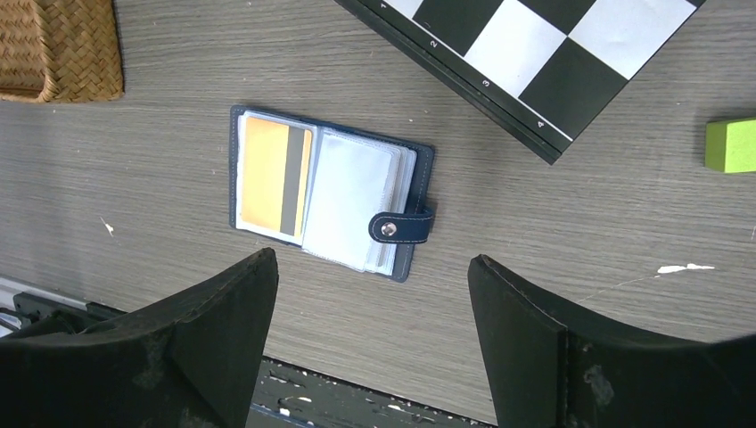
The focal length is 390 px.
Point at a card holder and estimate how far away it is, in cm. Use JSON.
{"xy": [329, 180], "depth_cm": 28.2}
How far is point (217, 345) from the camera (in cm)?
9.4
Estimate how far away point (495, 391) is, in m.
0.115
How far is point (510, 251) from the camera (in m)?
0.259
